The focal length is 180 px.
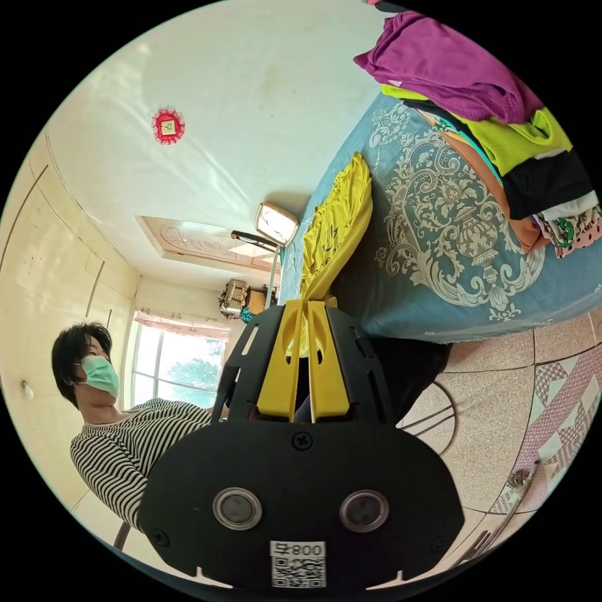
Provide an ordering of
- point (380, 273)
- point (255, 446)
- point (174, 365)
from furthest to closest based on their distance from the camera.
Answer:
point (174, 365) > point (380, 273) > point (255, 446)

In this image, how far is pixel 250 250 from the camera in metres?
2.23

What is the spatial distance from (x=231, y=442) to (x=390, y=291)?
15.47 inches

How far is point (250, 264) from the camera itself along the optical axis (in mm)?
2659

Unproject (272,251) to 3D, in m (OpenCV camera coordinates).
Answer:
(-0.370, -0.651, 2.022)

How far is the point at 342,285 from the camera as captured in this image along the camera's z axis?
57.6 centimetres

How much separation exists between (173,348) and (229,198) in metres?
3.59

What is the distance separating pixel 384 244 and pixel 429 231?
0.14 m

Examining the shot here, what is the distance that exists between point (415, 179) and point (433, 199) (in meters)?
0.10

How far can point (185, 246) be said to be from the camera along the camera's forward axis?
219.0 centimetres

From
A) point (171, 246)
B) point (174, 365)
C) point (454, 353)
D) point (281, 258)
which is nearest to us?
point (454, 353)

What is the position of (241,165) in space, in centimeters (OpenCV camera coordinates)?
(-44.0, -98.9, 96.4)

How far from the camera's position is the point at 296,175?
104.6 cm

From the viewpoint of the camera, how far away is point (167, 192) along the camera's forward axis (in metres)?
1.11

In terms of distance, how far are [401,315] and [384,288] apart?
0.259 ft

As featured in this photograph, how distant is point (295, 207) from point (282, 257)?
54.0cm

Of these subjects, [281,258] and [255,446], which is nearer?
[255,446]

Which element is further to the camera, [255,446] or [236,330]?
[236,330]

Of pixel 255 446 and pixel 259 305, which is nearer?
pixel 255 446

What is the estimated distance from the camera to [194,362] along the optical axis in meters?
3.38

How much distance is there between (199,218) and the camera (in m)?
1.50

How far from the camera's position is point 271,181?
1.11 meters

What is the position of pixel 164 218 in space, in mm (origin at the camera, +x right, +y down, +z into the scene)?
(-1682, -1061, 1578)
